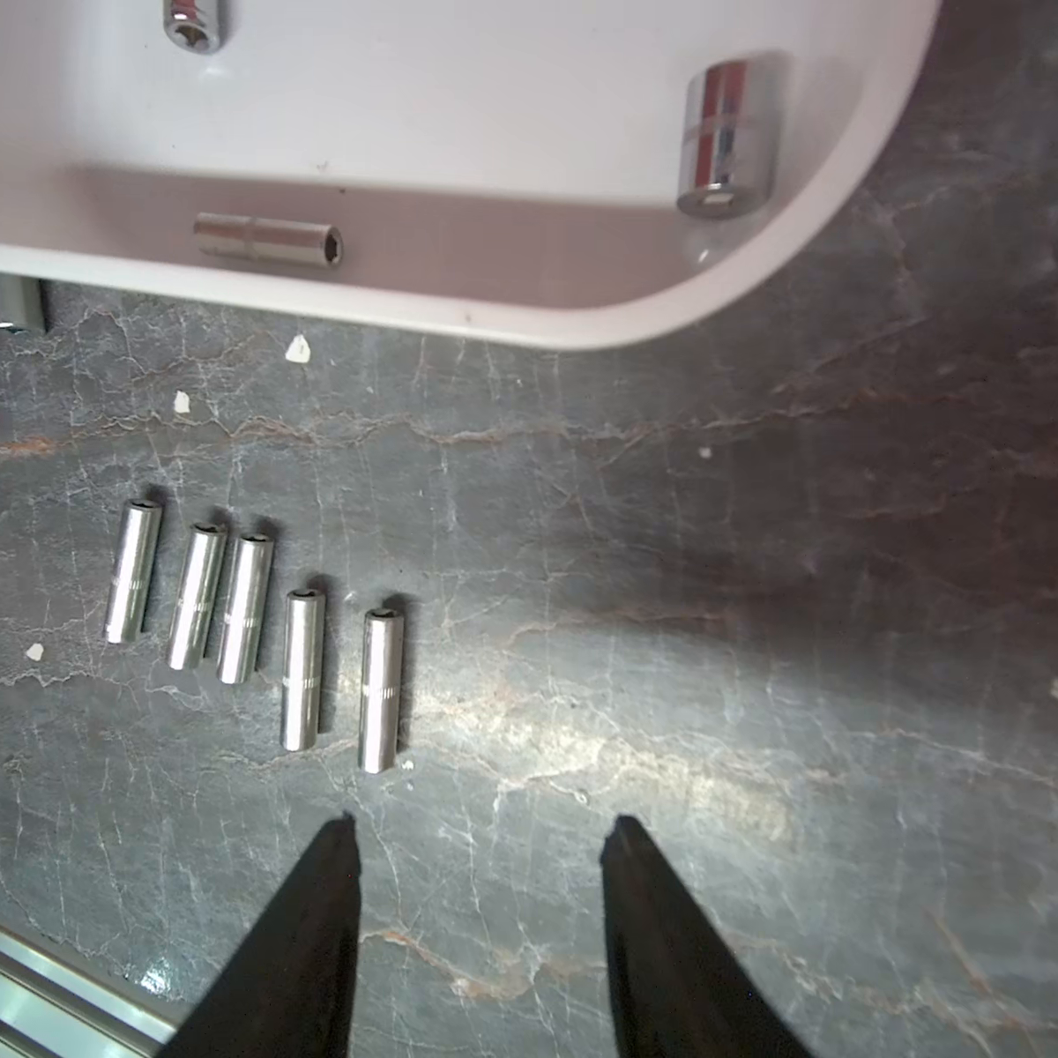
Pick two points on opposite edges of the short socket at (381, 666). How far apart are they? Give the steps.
Physical span ≈ 4.8 cm
Endpoints: (377, 773), (384, 608)
Span in the image = sqrt((384 - 377)^2 + (773 - 608)^2) = 165 px
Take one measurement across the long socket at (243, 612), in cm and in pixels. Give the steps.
Physical span ≈ 4.7 cm
Endpoints: (233, 683), (255, 534)
Span in the image = sqrt((255 - 233)^2 + (683 - 534)^2) = 151 px
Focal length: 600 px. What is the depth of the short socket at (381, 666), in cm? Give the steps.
Distance from the camera = focal length * physical span / span in the image = 600 * 4.8 / 165 = 17.5 cm
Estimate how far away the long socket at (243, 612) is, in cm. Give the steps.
Distance from the camera = focal length * physical span / span in the image = 600 * 4.7 / 151 = 18.7 cm
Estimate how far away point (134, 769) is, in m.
0.22
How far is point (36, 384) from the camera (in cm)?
22.4
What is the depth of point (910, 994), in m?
0.15
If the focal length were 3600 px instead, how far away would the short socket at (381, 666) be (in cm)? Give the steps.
Distance from the camera = focal length * physical span / span in the image = 3600 * 4.8 / 165 = 104.7 cm
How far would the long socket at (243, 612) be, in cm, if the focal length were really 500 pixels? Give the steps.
Distance from the camera = focal length * physical span / span in the image = 500 * 4.7 / 151 = 15.6 cm
